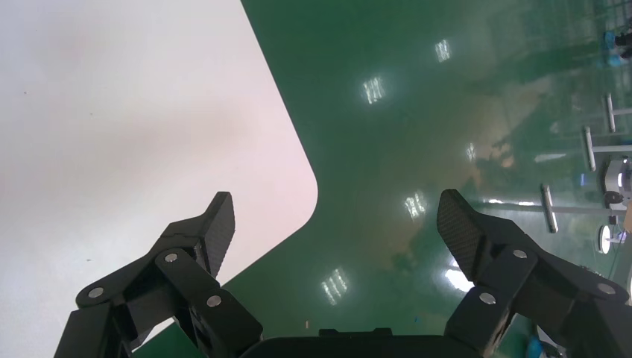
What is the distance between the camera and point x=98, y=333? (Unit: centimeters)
7 centimeters.

